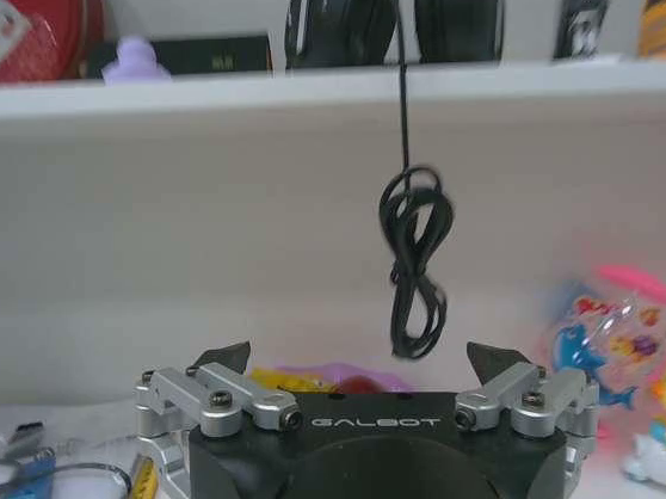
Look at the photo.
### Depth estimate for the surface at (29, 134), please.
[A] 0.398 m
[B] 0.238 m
[A] 0.398 m

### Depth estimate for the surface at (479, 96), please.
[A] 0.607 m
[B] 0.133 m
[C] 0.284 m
[C] 0.284 m

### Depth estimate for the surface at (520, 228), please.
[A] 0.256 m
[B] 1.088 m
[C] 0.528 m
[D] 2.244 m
[C] 0.528 m

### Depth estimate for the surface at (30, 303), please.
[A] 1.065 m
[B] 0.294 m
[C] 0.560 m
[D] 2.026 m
[C] 0.560 m

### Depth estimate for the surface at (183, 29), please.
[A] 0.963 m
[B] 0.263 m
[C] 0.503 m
[C] 0.503 m

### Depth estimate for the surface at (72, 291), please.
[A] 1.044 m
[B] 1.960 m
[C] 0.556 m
[C] 0.556 m

